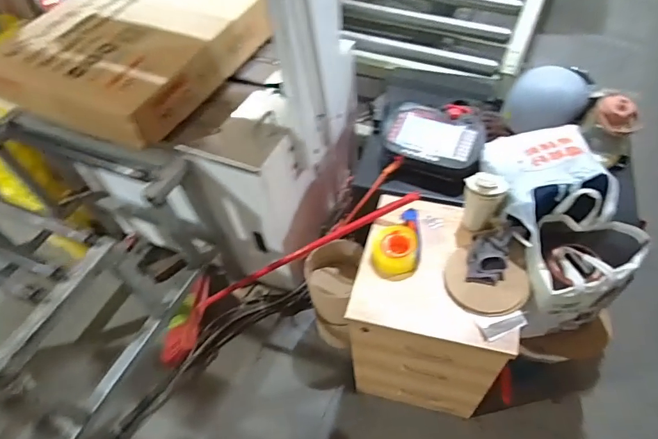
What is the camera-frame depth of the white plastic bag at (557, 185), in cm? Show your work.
Opposite edges: (480, 171), (610, 171)
Actual size parallel to the image plane ~ 32.9 cm
Size in the image = 610 - 480 = 130 px
Focal length ~ 440 px
Distance from the camera = focal length * actual size / size in the image = 440 * 32.9 / 130 = 111.4 cm
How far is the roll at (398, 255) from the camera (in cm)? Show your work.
Opposite edges: (395, 223), (395, 281)
Actual size parallel to the image plane ~ 14.3 cm
Size in the image = 281 - 223 = 58 px
Distance from the camera = focal length * actual size / size in the image = 440 * 14.3 / 58 = 108.5 cm
